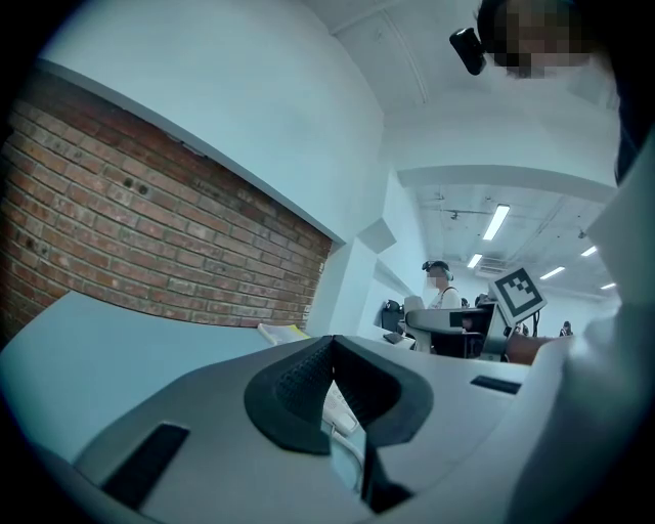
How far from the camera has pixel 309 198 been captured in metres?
0.76

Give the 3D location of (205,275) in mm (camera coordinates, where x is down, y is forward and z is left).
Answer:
(61, 552, 526)

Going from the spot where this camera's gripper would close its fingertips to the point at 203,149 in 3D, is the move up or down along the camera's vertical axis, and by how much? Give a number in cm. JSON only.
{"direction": "up", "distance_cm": 47.1}

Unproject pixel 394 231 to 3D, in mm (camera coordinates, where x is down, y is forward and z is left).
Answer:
(-231, 1137, -507)

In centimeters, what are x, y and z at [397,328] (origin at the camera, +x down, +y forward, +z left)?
(108.7, 228.5, -111.3)

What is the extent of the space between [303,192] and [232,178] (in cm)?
33.7

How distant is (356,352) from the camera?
0.08 meters

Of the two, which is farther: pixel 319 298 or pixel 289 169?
pixel 319 298

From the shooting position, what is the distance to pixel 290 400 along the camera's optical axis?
0.06 metres

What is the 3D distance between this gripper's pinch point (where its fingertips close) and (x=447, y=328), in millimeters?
155

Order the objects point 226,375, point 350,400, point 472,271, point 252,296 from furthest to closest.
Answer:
1. point 472,271
2. point 252,296
3. point 350,400
4. point 226,375

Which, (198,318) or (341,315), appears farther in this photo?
(341,315)

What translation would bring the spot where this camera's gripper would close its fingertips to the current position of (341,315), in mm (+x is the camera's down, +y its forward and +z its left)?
(319, 910, -75)

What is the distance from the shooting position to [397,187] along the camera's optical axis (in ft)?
3.75

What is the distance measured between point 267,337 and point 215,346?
0.27 metres

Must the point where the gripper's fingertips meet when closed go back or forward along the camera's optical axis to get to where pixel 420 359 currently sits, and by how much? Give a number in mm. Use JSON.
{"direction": "back", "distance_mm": 43}

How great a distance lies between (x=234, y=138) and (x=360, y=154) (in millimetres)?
935

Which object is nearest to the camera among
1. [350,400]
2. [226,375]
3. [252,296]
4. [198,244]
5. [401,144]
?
[226,375]

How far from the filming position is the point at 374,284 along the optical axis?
185.9 centimetres

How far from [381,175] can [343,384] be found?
1.28 m

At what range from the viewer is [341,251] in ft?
3.50

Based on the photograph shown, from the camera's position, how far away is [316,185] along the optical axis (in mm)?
777

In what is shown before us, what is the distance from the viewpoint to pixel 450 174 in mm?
931

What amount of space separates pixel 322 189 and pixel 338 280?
0.57m

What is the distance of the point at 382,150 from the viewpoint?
4.122ft

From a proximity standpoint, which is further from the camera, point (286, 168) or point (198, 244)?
point (286, 168)

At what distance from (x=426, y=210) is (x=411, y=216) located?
27.14 inches
